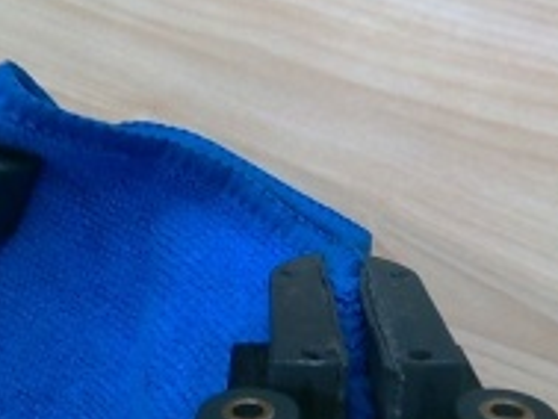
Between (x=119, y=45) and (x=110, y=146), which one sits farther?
(x=119, y=45)

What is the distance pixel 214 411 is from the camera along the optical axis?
6.6 cm

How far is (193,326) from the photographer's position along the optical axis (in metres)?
0.096

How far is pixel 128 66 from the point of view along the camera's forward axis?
0.258 metres

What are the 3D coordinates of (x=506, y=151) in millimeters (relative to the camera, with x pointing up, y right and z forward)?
(18, 73, 209)

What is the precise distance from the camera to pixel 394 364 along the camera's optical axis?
7.4cm

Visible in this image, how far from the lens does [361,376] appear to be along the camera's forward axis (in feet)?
0.276

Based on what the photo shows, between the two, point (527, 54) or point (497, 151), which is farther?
point (527, 54)

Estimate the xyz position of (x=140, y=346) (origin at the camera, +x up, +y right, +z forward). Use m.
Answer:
(-0.021, -0.022, 0.098)

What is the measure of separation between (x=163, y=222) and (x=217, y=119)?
13.1 centimetres

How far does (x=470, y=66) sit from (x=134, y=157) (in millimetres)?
153

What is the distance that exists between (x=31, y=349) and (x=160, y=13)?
19.8 centimetres

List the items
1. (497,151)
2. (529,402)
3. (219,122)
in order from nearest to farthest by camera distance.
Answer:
(529,402)
(497,151)
(219,122)

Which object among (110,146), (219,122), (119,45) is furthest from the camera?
(119,45)

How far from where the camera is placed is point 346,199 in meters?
0.205

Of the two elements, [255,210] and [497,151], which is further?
[497,151]

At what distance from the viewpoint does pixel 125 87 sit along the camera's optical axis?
25.1cm

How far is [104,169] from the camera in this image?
0.423ft

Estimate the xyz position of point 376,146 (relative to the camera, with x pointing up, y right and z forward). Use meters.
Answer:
(0.021, 0.033, 0.218)

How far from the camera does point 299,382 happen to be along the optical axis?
7.2cm

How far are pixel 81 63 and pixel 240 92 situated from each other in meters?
0.071

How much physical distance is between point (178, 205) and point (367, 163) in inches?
4.57
